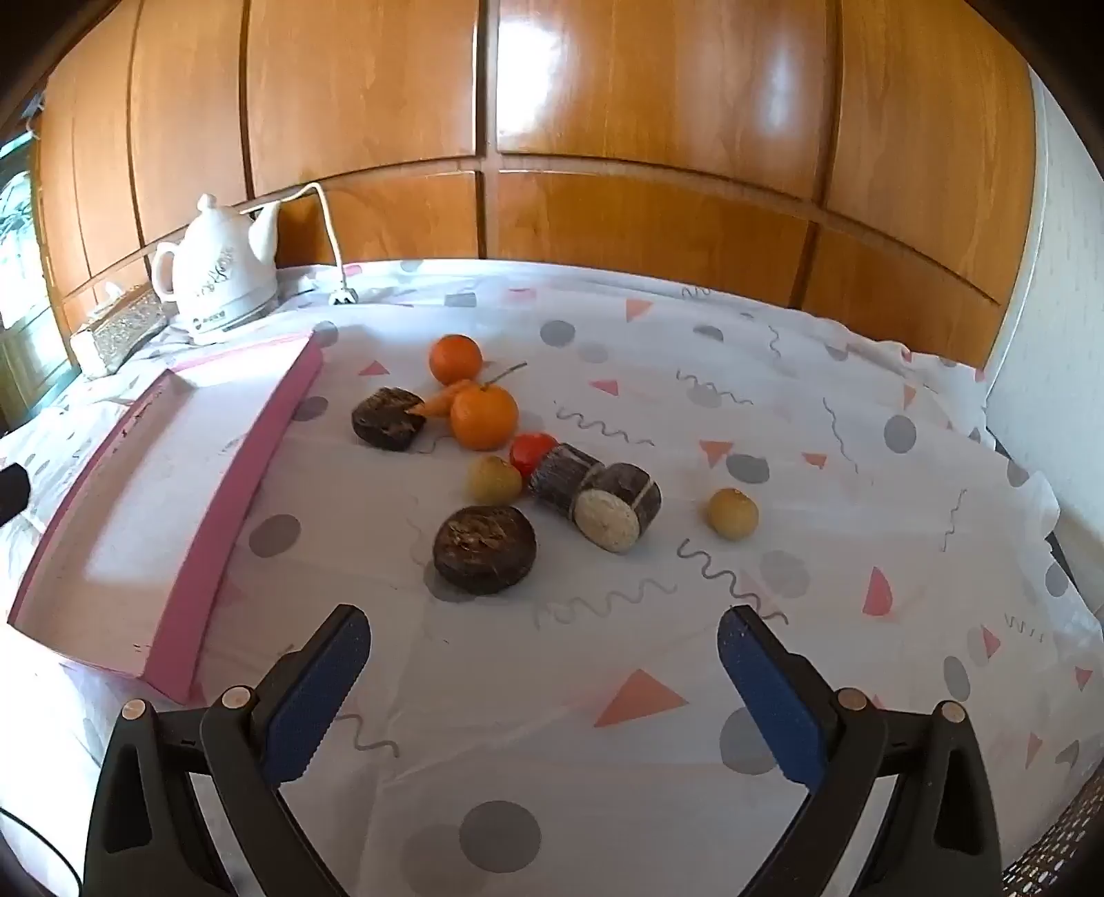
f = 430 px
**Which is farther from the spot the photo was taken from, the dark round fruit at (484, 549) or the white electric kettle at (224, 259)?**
white electric kettle

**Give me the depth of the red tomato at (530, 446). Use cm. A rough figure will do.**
23

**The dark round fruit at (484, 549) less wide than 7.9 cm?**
yes

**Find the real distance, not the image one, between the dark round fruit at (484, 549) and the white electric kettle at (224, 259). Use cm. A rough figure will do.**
50

